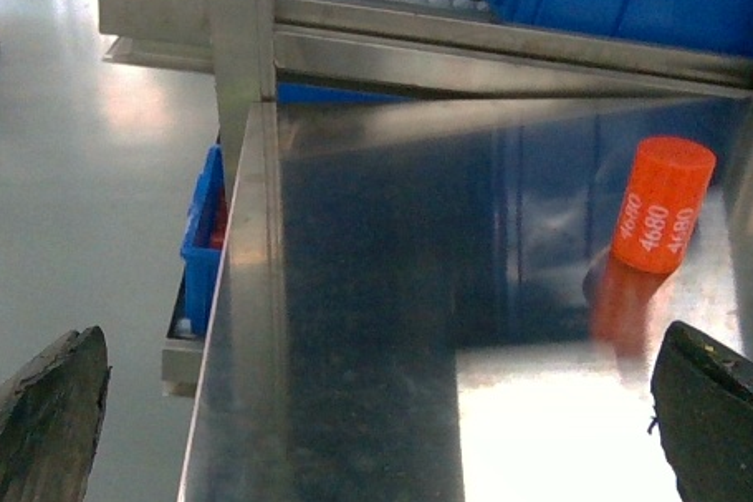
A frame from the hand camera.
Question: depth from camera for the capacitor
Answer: Around 429 millimeters.

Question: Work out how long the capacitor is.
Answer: Around 93 millimeters.

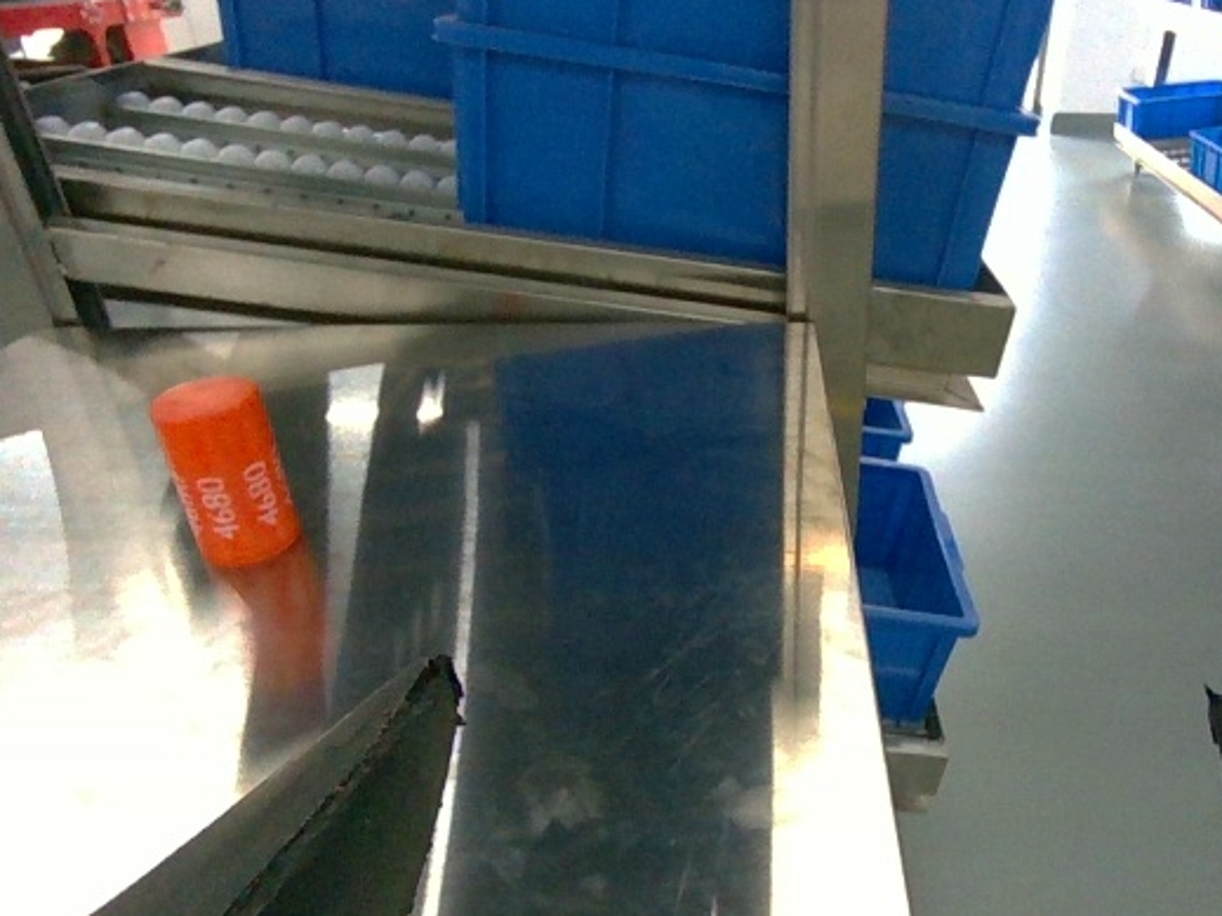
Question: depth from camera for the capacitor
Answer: Around 438 millimeters.

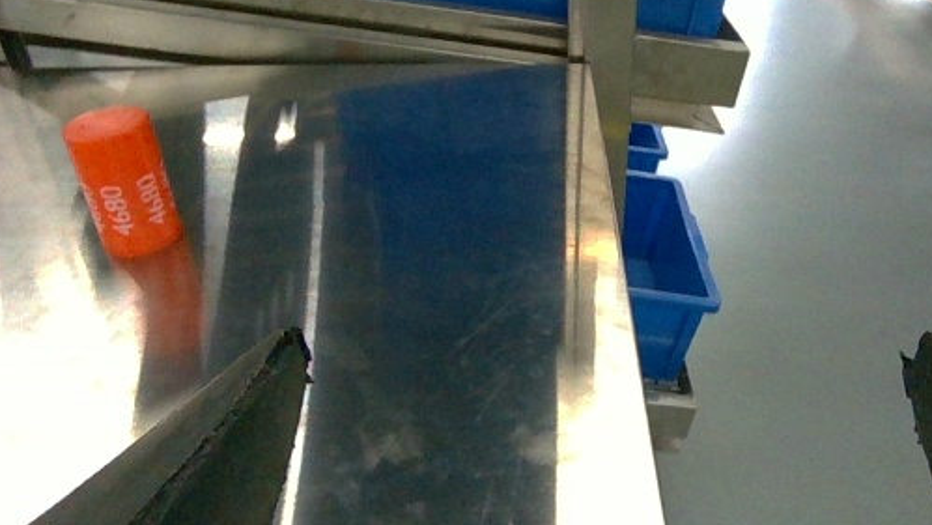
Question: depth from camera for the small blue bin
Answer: Around 1335 millimeters.

